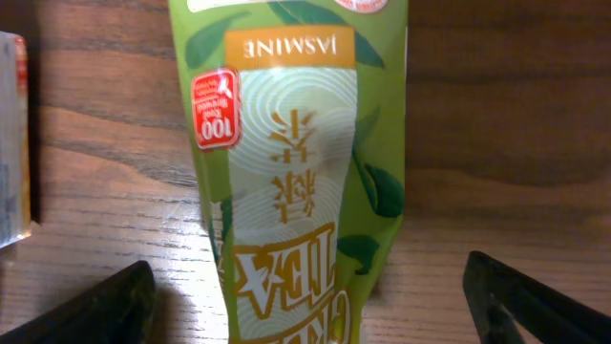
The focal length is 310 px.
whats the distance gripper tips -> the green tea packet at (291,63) Around 0.065 m to the green tea packet at (291,63).
